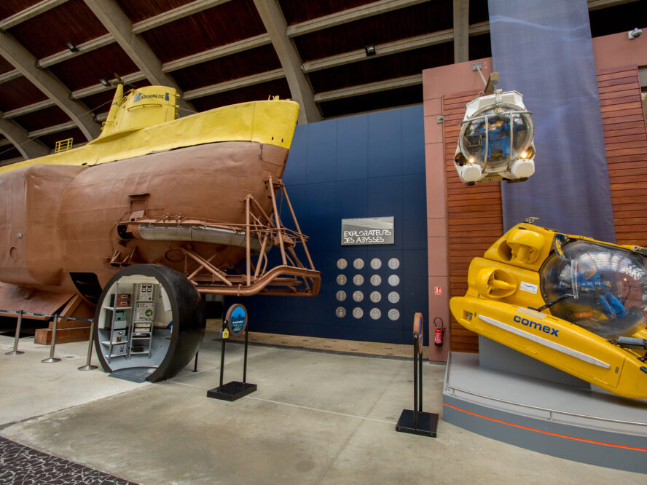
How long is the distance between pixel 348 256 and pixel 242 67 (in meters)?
12.2

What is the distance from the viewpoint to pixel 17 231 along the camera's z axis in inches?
326

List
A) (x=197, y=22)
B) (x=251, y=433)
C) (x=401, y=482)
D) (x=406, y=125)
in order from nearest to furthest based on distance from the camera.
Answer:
1. (x=401, y=482)
2. (x=251, y=433)
3. (x=406, y=125)
4. (x=197, y=22)

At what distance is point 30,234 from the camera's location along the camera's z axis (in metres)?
8.17

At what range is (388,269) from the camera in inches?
367

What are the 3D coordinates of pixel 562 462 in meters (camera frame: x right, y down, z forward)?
(2.17, 2.00, 2.90)

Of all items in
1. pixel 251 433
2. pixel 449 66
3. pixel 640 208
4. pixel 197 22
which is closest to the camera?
pixel 251 433

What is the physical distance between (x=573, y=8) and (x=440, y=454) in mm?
8265

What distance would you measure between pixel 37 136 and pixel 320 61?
2014cm

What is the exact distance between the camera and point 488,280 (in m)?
4.69

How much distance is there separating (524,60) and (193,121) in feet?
24.9

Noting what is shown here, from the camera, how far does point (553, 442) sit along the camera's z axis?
3.01 m

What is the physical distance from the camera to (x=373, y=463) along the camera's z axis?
286cm

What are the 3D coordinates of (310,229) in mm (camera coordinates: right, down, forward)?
(-433, -416, 10604)

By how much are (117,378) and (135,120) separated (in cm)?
722

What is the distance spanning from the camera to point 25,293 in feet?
30.6

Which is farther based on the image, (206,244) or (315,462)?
(206,244)

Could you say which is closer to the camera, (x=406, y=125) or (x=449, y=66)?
(x=449, y=66)

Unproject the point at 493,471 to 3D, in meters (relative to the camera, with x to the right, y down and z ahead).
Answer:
(1.45, 1.95, 2.73)

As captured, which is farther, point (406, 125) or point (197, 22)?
point (197, 22)

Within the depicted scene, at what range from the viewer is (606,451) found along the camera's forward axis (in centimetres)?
282

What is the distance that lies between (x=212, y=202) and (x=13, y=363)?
15.6 ft

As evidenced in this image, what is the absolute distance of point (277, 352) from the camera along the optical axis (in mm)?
7842
